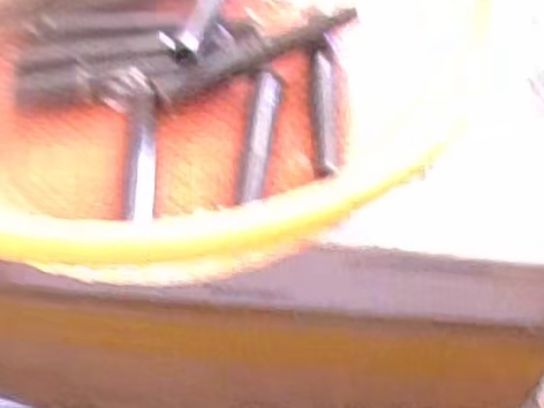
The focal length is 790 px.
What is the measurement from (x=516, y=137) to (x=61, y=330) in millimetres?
396

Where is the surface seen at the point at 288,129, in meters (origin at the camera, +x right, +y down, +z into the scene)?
(0.011, -0.049, 0.520)

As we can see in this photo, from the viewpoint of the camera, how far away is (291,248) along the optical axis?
421mm

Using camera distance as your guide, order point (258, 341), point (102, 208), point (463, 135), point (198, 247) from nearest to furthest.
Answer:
point (198, 247) → point (102, 208) → point (463, 135) → point (258, 341)

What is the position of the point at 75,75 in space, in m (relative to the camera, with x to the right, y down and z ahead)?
(-0.127, -0.083, 0.511)

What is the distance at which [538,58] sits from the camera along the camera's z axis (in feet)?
1.869

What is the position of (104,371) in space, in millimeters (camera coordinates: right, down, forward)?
(-147, 147, 688)

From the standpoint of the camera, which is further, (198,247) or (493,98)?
(493,98)

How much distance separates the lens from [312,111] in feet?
1.722

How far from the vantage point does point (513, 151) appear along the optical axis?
0.541m

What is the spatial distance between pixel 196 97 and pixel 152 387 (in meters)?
0.291

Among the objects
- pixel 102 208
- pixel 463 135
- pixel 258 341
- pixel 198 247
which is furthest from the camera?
pixel 258 341

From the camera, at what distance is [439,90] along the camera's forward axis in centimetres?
57.3

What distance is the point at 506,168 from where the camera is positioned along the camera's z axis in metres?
0.536

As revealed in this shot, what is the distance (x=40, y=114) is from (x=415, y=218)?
253mm

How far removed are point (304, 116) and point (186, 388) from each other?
295 millimetres

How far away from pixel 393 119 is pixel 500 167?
3.27 inches

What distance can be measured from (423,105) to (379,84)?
1.43 inches

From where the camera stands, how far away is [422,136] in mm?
557

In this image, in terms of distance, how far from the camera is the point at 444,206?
0.526m

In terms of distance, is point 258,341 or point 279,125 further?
point 258,341

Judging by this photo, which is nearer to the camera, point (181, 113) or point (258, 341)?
point (181, 113)

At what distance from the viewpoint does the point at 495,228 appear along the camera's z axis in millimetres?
513
